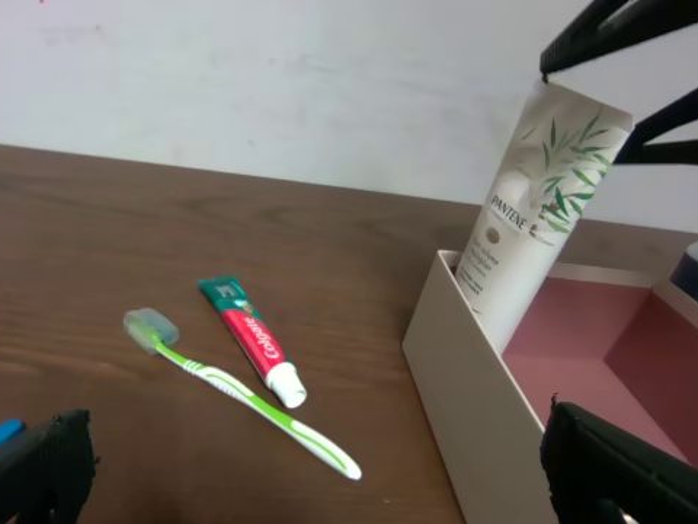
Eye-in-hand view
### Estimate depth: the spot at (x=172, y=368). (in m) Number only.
0.31

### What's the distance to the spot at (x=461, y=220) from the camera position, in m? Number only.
0.62

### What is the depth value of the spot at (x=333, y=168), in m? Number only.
0.61

